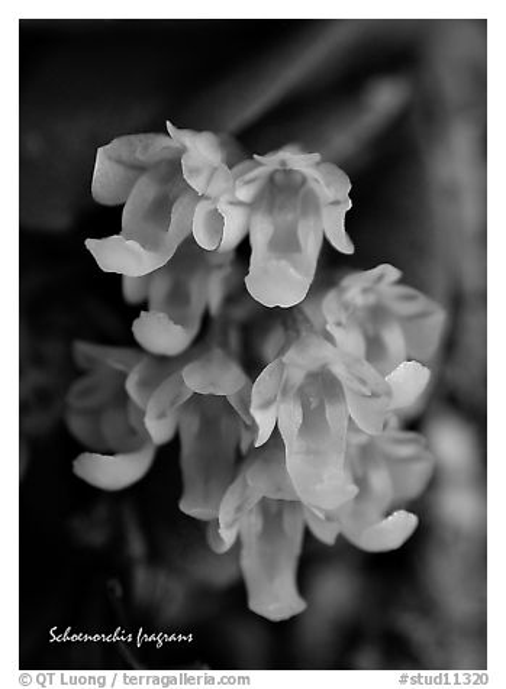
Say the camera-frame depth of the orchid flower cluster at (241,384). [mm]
61
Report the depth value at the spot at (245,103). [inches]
2.6
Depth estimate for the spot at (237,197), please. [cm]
6.1
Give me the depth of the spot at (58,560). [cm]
6.9
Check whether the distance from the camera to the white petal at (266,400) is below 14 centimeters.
Yes.
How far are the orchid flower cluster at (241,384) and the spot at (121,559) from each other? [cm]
1.1
